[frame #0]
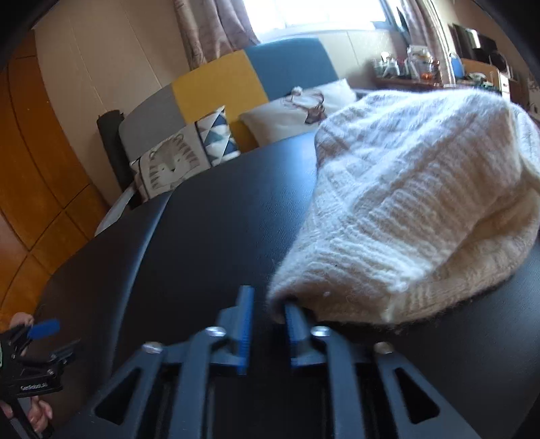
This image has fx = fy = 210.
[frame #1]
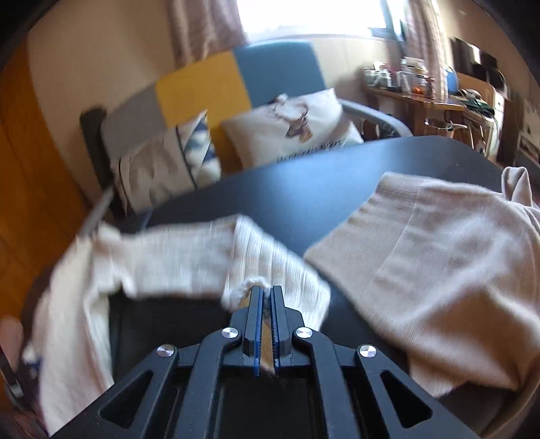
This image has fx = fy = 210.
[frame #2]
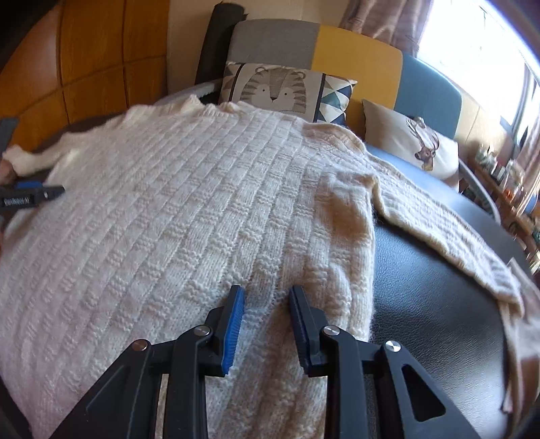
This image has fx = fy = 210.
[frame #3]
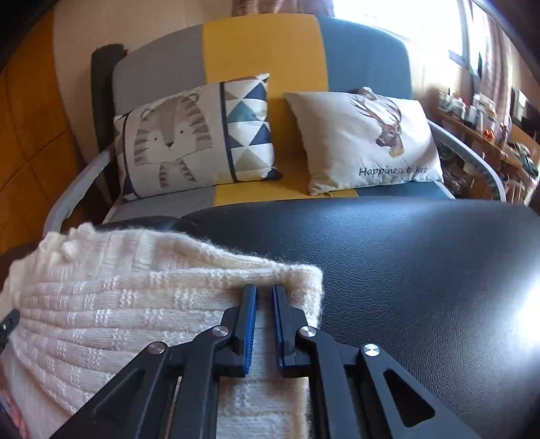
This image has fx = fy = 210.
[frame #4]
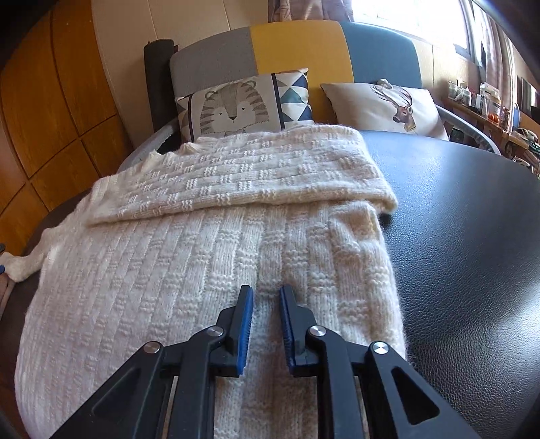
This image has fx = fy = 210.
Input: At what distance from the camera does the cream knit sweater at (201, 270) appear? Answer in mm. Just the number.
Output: 134
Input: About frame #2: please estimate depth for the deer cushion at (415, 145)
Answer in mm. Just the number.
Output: 574
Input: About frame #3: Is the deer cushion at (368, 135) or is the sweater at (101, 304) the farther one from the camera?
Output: deer cushion
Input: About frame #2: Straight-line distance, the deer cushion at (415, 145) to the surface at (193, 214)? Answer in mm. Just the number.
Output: 800
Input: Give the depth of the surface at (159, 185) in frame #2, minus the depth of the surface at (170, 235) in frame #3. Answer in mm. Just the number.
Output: 26
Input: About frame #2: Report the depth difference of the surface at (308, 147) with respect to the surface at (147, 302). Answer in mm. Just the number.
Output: 138
